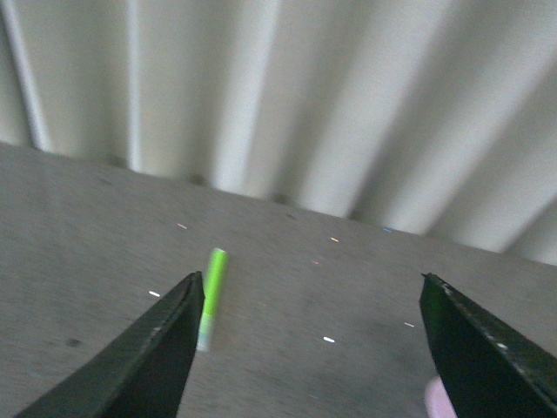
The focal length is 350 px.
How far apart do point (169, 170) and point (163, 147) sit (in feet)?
0.147

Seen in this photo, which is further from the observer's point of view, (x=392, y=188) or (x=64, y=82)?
(x=392, y=188)

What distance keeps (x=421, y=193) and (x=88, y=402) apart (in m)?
0.569

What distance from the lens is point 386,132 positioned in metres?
0.505

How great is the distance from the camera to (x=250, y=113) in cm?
46.1

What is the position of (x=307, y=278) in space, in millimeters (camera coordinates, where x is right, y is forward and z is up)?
(41, 482, -89)

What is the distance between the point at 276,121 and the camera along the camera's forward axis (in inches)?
19.15

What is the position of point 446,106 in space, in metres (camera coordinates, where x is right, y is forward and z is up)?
(0.235, 0.483, 0.150)

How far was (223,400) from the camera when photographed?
334mm

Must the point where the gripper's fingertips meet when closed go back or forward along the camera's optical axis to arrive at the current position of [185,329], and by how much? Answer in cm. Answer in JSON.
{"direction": "back", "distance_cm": 2.8}

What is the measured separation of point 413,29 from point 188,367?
435 mm

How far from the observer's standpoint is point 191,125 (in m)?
0.520

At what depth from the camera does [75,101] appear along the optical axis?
48.1 cm

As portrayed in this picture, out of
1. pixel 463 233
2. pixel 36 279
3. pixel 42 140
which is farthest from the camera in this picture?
pixel 463 233

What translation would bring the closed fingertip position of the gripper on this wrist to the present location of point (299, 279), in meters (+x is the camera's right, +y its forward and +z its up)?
(0.021, 0.375, -0.069)

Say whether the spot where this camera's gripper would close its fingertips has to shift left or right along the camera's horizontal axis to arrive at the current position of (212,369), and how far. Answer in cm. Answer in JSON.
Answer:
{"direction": "left", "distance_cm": 7.6}

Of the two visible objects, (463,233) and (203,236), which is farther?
(463,233)

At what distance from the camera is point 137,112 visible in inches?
18.24

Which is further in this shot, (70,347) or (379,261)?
(379,261)

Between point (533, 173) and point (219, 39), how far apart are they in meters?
0.508

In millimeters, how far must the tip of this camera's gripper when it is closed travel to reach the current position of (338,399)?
317

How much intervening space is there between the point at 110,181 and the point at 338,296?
15.13 inches

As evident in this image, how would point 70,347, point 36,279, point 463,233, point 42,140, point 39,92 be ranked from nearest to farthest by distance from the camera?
point 70,347
point 36,279
point 39,92
point 42,140
point 463,233

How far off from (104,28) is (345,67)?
31.1 centimetres

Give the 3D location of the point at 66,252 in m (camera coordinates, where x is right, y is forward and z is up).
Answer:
(-0.258, 0.420, -0.048)

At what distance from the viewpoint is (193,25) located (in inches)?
16.65

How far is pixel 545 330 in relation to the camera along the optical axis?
51.6 centimetres
